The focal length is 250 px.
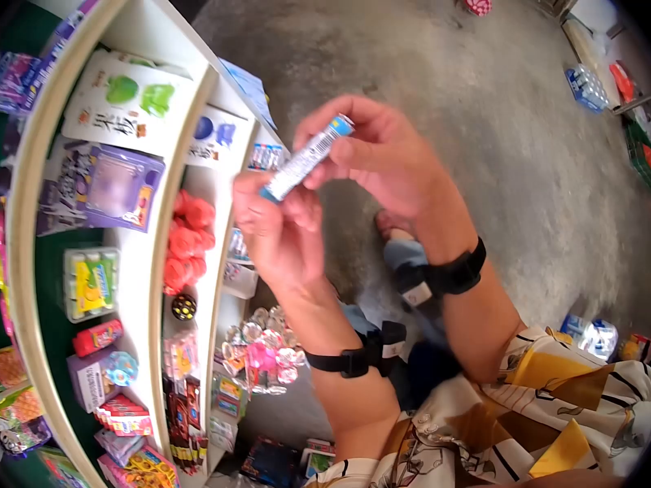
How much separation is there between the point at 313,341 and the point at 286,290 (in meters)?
0.069

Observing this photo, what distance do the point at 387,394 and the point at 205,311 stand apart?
0.429 m

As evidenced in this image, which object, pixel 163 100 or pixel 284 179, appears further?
pixel 163 100

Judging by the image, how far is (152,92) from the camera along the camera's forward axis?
238 mm

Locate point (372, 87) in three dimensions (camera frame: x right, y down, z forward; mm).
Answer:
(178, -580, 791)

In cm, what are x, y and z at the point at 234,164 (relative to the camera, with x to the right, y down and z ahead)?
(-19.6, -17.3, 49.9)

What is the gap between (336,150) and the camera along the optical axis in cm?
15.2

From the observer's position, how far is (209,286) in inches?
20.04

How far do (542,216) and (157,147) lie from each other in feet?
3.885

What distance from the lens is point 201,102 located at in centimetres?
29.6

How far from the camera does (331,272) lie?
2.576 ft

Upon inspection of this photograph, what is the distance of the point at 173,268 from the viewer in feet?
1.341

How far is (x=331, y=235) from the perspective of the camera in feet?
2.561

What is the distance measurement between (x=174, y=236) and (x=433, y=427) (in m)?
0.506

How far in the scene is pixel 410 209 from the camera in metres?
0.208

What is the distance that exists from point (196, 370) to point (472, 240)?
25.85 inches

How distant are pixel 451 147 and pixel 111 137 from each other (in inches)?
35.96

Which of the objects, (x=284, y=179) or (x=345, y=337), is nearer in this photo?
(x=284, y=179)

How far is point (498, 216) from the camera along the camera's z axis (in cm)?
72.8

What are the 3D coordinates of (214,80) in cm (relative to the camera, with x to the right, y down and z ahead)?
(-16.7, -25.3, 29.8)
